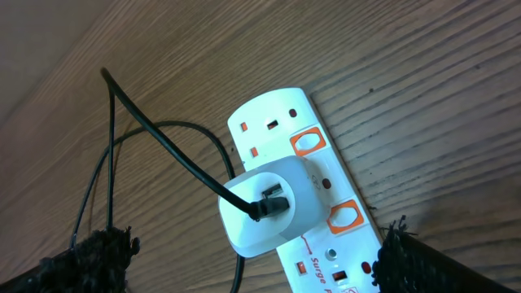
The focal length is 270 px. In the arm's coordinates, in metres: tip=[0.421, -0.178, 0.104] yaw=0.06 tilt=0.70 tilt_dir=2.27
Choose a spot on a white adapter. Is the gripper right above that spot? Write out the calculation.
White adapter: pixel (304, 207)
Spot straight below the gripper: (304, 219)
Error right in the picture ≈ 0.000 m
Error up in the picture ≈ 0.007 m
Picture right, in the arm's axes = (cos(yaw), sin(yaw)) = (cos(0.06), sin(0.06)) = (0.998, 0.060)
Picture up, in the arm's axes = (-sin(yaw), cos(yaw)) = (-0.060, 0.998)
Move = error right × picture right + error up × picture up = 0.000 × (0.998, 0.060) + 0.007 × (-0.060, 0.998) = (0.000, 0.007) m
Target = tip + move = (0.421, -0.178) + (0.000, 0.007) = (0.421, -0.171) m
Length of the move = √(0.000² + 0.007²) = 0.007 m
Lined up (within 0.02 m)? 0.007 < 0.02, so yes
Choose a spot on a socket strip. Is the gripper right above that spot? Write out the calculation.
Socket strip: pixel (260, 115)
Spot straight below the gripper: (304, 219)
Error right in the picture ≈ -0.043 m
Error up in the picture ≈ 0.070 m
Picture right, in the arm's axes = (cos(yaw), sin(yaw)) = (cos(0.06), sin(0.06)) = (0.998, 0.060)
Picture up, in the arm's axes = (-sin(yaw), cos(yaw)) = (-0.060, 0.998)
Move = error right × picture right + error up × picture up = -0.043 × (0.998, 0.060) + 0.070 × (-0.060, 0.998) = (-0.047, 0.067) m
Target = tip + move = (0.421, -0.178) + (-0.047, 0.067) = (0.374, -0.111) m
Length of the move = √((-0.047)² + 0.067²) = 0.082 m
Lined up (within 0.02 m)? 0.082 ≥ 0.02, so no
